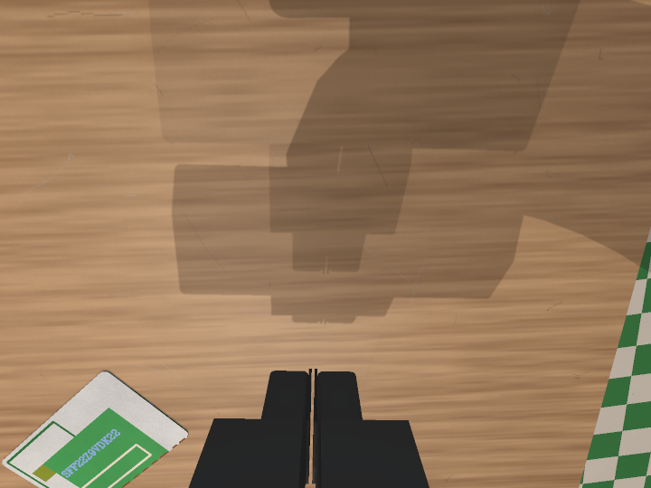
Comparing pixel column 565, row 449 and pixel column 479, row 314, the smaller distance from the camera belongs to pixel column 479, row 314.
In the depth comparison of pixel column 14, row 114 and pixel column 62, row 424, the closer one is pixel column 14, row 114.
From the lens, pixel column 62, row 456 is about 6.9 inches away.
The distance from the camera to the card at pixel column 97, row 439 is 6.8 inches.
